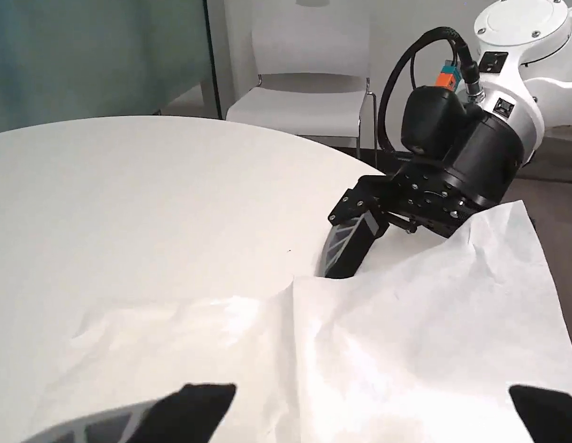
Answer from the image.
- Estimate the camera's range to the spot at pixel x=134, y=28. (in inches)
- 59.3 inches
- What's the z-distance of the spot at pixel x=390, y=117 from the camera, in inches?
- 80.9 inches
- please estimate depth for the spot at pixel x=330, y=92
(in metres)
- 1.901 metres
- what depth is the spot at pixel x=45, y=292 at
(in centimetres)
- 36.9 centimetres
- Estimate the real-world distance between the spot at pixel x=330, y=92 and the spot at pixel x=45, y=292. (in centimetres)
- 167.9 centimetres
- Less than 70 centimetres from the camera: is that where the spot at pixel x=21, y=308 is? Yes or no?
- yes
